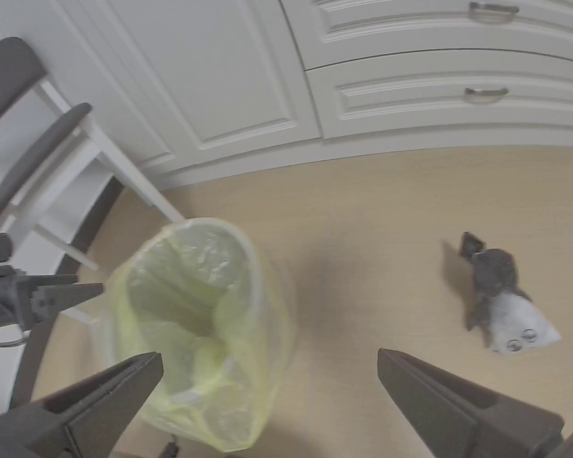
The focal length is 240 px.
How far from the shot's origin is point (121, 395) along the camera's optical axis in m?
0.051

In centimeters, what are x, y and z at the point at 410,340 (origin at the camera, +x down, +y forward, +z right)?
(18.2, 34.8, 20.8)

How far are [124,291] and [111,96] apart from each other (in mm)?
575

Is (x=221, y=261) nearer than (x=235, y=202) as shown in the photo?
Yes

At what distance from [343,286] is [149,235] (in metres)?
0.652

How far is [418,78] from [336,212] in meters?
0.349

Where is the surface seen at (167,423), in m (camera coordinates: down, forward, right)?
(0.183, 0.163, -0.109)

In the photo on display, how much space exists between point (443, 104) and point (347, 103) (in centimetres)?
22.5

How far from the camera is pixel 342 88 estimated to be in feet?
1.547

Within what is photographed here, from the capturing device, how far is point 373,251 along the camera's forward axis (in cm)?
46.3

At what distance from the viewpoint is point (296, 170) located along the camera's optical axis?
2.225 feet

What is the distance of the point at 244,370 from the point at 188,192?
729 mm

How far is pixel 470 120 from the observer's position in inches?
18.29

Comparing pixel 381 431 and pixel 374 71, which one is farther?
pixel 374 71

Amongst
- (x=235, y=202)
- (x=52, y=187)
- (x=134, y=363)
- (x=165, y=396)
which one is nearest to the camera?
(x=134, y=363)

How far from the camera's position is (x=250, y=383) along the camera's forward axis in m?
0.192

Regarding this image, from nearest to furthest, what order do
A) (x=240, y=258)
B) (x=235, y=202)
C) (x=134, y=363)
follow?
(x=134, y=363) → (x=240, y=258) → (x=235, y=202)

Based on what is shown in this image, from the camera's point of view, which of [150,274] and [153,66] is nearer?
[150,274]

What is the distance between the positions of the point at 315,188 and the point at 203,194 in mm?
377

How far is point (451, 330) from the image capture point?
333 millimetres

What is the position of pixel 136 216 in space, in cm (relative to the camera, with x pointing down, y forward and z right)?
(-5.2, 82.3, -58.6)

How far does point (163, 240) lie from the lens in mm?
311

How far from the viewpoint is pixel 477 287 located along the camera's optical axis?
0.981 feet
